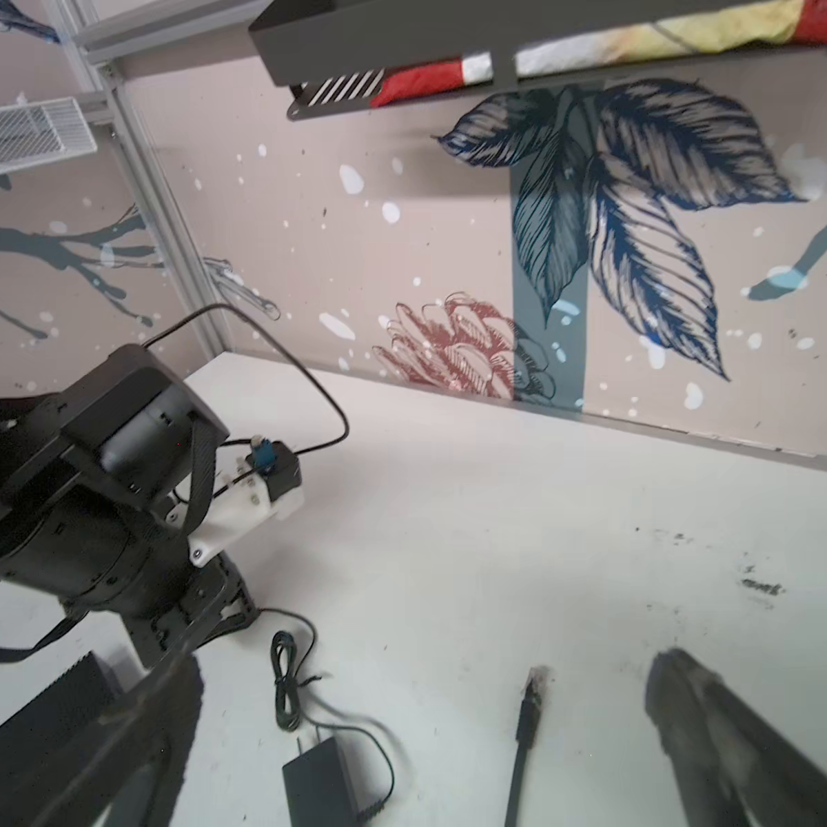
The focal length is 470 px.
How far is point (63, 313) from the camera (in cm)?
64.2
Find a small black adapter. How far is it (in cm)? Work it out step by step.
Pixel: (318, 790)
Edges: (286, 792), (348, 781)
Span in the image = sqrt((348 - 286)^2 + (792 - 781)^2) = 63 px
Physical span ≈ 3.7 cm
Depth = focal length * physical span / span in the image = 470 * 3.7 / 63 = 27.6 cm
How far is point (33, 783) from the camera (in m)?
0.062
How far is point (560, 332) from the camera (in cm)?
53.3
